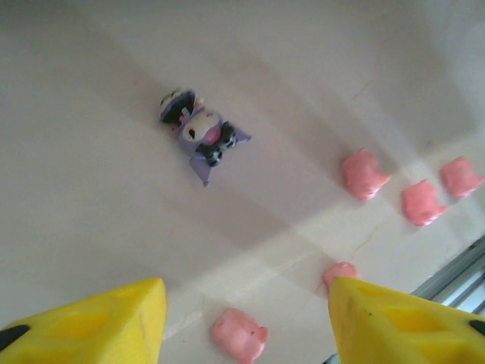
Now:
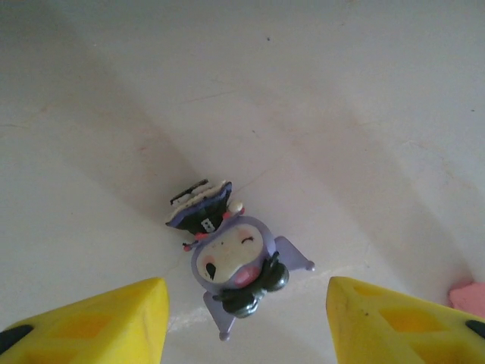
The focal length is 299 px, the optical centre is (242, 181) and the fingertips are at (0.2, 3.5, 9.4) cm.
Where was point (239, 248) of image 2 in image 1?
[206, 119]
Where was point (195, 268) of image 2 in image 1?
[182, 139]
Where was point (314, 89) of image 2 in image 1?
[232, 45]
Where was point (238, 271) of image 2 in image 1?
[207, 132]
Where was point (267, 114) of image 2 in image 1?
[207, 59]
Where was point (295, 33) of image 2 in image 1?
[214, 17]
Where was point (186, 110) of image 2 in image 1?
[160, 59]
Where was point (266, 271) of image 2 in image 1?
[223, 134]
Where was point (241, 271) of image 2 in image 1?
[209, 132]
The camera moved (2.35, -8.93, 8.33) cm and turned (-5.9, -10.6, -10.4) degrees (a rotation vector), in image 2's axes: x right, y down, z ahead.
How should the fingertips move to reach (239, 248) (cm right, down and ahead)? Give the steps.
In image 1: (206, 119)
Lens distortion: small
Without the rotation = (206, 119) rotated by (5.9, 10.6, 10.4) degrees = (276, 86)
Shift in y = 86 − 248 = -162 px
Pixels from centre = 86 − 181 = -95 px
Depth = (focal length × move down − pixels from centre × move ahead) / shift = (299 × (-8.93) − (-95) × 8.33) / (-162) = (-2670.07 − (-791.35)) / (-162) = -1878.72 / (-162) = 11.6 cm
Right of the camera = (x − centre x) × depth / focal length = (239 − 242) × 11.6 / 299 = -0.1 cm
Down from the camera = (y − centre y) × depth / focal length = (248 − 181) × 11.6 / 299 = 2.6 cm
From the fingertips = (right, down, depth) − fingertips = (-0.1, 2.6, 11.6) − (0.2, 3.5, 9.4) = (-0.3, -0.9, 2.2) cm
Between the fingers? no
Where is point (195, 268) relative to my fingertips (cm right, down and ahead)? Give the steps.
In image 1: (182, 139)
Lens distortion: small
Without the rotation = (182, 139) rotated by (5.9, 10.6, 10.4) degrees = (249, 103)
Shift in y = 103 − 268 = -165 px
Pixels from centre = 103 − 181 = -78 px
Depth = (focal length × move down − pixels from centre × move ahead) / shift = (299 × (-8.93) − (-78) × 8.33) / (-165) = (-2670.07 − (-649.74)) / (-165) = -2020.33 / (-165) = 12.2 cm
Right of the camera = (x − centre x) × depth / focal length = (195 − 242) × 12.2 / 299 = -1.9 cm
Down from the camera = (y − centre y) × depth / focal length = (268 − 181) × 12.2 / 299 = 3.5 cm
From the fingertips = (right, down, depth) − fingertips = (-1.9, 3.5, 12.2) − (0.2, 3.5, 9.4) = (-2.1, 0.0, 2.8) cm
Between the fingers? no
